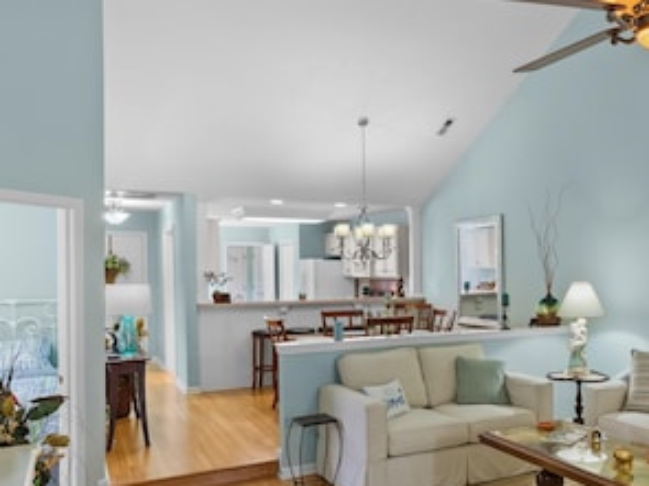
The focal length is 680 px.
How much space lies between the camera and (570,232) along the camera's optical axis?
20.3 feet

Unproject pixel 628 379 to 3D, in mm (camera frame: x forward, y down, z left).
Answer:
(4721, 1033, -2280)

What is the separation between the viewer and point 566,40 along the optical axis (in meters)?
6.29

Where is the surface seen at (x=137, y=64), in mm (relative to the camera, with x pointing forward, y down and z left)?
(5957, -1431, 1429)

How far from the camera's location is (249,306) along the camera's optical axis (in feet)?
27.2

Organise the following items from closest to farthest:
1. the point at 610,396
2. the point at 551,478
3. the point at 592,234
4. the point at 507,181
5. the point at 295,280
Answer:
the point at 551,478 → the point at 610,396 → the point at 592,234 → the point at 507,181 → the point at 295,280

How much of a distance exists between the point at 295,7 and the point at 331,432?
3.30 meters

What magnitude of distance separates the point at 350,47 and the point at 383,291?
5.58m

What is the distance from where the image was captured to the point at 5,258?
6.70 metres

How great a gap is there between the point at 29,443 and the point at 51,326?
2.47m

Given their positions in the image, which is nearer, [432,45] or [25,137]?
[25,137]

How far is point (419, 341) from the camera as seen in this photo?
529 cm

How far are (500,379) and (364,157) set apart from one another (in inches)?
138

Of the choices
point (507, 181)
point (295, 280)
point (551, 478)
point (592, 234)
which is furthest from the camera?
point (295, 280)

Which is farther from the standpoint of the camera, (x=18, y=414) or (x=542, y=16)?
(x=542, y=16)

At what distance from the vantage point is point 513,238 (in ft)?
23.0

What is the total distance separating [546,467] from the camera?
132 inches

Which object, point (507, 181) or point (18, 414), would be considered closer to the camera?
point (18, 414)

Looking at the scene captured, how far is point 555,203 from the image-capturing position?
21.0 feet

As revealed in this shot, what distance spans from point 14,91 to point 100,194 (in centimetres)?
77

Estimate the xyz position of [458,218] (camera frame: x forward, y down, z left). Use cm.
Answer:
(806, -29, -165)

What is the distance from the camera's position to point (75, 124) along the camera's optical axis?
4.53 m

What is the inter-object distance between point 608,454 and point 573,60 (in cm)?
410
